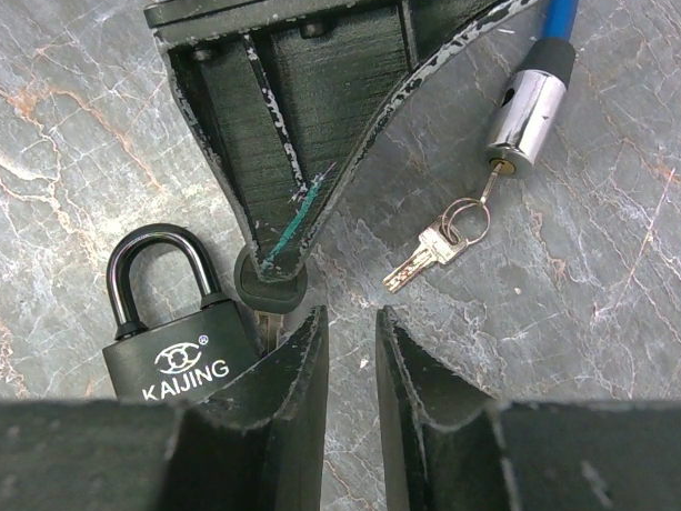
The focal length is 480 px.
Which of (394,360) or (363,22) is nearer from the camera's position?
(394,360)

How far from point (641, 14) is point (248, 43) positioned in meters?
0.210

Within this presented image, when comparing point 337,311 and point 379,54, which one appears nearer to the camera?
point 379,54

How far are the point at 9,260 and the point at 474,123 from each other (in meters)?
0.208

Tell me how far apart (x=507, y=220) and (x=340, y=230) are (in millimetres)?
75

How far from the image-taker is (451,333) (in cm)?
20.8

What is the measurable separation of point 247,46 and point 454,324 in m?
0.141

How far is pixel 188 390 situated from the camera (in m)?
0.174

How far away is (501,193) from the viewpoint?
0.215 m

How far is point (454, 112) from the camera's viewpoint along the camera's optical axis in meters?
0.217

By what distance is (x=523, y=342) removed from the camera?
20.9 centimetres

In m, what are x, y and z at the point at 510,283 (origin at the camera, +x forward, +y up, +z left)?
(0.211, -0.013, -0.076)

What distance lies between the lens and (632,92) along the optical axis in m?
0.223

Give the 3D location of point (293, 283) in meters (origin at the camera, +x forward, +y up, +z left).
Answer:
(0.173, -0.010, 0.016)

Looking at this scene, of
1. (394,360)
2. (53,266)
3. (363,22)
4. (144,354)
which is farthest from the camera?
(53,266)

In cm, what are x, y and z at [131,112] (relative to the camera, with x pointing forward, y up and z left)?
(21.0, 6.1, 9.0)

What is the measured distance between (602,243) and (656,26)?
0.367 feet

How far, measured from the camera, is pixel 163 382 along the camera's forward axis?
0.571 ft

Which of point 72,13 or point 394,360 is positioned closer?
point 394,360

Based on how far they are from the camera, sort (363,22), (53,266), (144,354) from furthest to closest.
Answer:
(53,266)
(144,354)
(363,22)

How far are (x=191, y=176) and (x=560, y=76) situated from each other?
0.161m

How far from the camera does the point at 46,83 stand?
20.9 cm

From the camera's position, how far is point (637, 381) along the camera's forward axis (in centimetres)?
21.0
